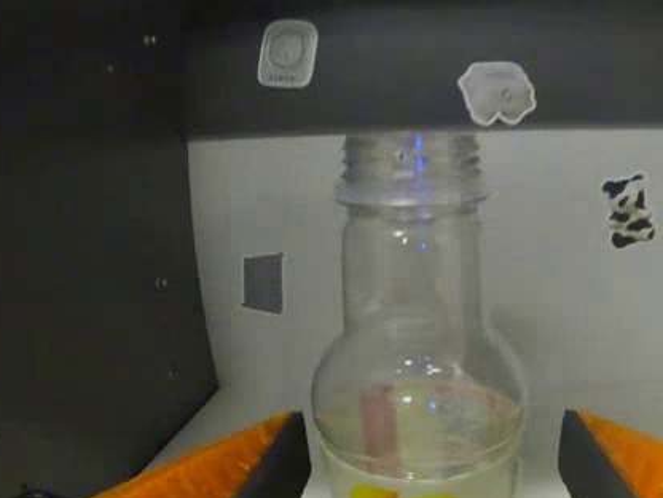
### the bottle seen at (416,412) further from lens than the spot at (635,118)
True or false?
False

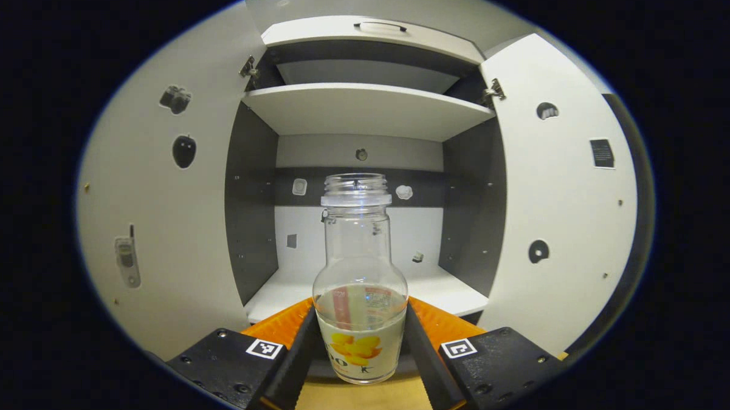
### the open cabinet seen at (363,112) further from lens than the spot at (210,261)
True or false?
True

